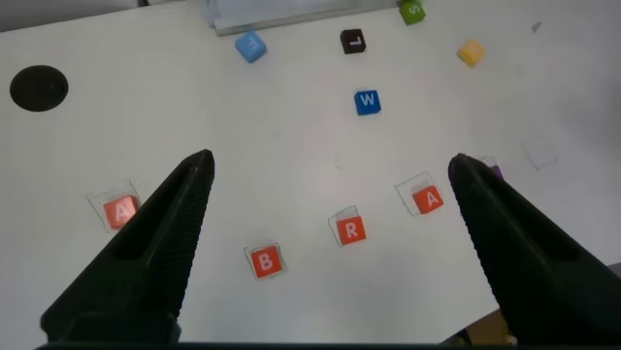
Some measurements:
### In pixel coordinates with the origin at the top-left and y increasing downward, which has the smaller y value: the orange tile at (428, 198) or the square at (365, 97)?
the square

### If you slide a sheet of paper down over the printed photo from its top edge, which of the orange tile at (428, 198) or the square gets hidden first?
the square

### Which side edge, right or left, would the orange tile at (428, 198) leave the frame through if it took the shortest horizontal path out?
right

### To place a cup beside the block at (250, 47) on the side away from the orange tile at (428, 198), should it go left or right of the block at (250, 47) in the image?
left

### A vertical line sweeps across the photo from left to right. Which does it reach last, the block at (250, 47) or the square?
the square

